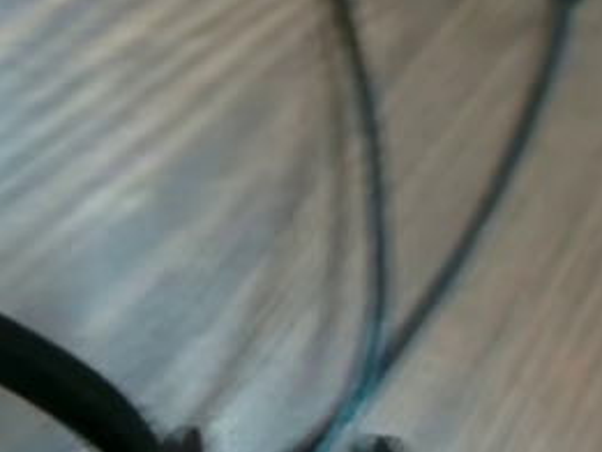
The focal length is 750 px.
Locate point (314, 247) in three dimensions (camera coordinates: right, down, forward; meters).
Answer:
(0.004, 0.006, 0.215)

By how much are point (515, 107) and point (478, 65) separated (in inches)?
0.79

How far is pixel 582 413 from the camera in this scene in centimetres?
26.1

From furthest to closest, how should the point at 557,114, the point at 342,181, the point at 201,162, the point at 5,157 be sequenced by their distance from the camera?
1. the point at 557,114
2. the point at 342,181
3. the point at 201,162
4. the point at 5,157

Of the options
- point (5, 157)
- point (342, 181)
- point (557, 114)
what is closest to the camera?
point (5, 157)

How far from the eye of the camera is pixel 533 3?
26.2 centimetres

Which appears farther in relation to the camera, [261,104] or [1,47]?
[261,104]

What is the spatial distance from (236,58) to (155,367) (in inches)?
3.38

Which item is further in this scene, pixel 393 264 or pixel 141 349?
pixel 393 264

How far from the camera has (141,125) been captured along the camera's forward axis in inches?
7.60

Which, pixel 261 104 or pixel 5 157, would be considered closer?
pixel 5 157

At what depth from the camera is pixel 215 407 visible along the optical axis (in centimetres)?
19.9

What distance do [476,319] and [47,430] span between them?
0.133 m

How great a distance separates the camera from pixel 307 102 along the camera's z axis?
217 mm

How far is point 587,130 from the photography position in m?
0.270

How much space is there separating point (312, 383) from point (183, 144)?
0.076m

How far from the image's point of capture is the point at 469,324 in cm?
24.0

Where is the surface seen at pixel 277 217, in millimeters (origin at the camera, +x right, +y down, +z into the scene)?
(-6, -2, 210)

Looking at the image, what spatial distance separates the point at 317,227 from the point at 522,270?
7.9 cm

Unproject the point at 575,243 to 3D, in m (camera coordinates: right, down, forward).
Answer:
(0.096, 0.006, 0.264)

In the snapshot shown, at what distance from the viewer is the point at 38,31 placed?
18.2 centimetres

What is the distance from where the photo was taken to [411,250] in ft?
0.758
